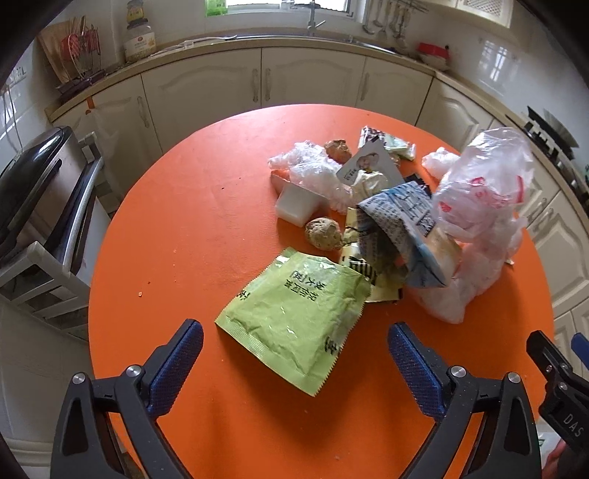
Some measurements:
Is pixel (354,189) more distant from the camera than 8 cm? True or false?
true
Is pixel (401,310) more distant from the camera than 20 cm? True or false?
false
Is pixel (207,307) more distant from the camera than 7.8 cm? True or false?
true
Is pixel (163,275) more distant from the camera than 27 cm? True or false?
false
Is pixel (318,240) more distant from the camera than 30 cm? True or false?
false
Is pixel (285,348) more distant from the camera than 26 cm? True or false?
false
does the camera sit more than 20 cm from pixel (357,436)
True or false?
false
